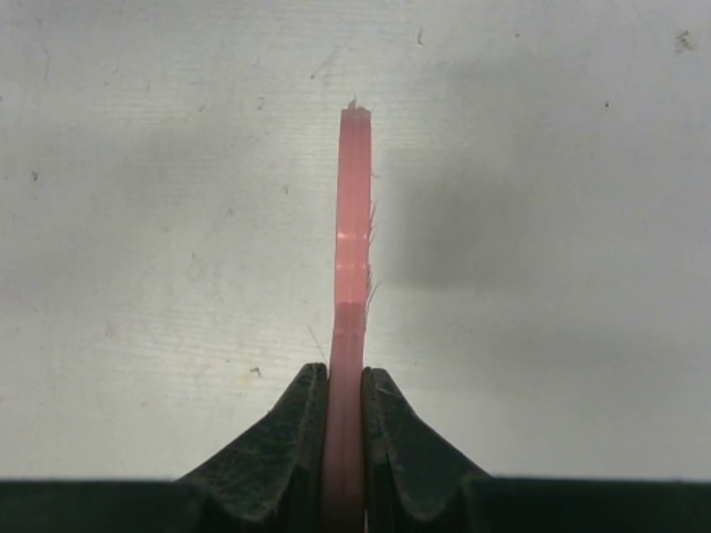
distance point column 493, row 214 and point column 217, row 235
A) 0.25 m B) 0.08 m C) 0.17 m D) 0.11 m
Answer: C) 0.17 m
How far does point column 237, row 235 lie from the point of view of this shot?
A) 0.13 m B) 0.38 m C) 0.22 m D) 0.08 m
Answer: B) 0.38 m
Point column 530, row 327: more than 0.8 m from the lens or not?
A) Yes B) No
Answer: B) No
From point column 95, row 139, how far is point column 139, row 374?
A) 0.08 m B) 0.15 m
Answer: B) 0.15 m
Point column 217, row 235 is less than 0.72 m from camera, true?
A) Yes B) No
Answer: A) Yes
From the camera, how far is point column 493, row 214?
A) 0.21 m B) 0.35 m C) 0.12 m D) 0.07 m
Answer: B) 0.35 m
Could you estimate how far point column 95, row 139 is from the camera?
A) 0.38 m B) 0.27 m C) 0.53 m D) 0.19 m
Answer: A) 0.38 m
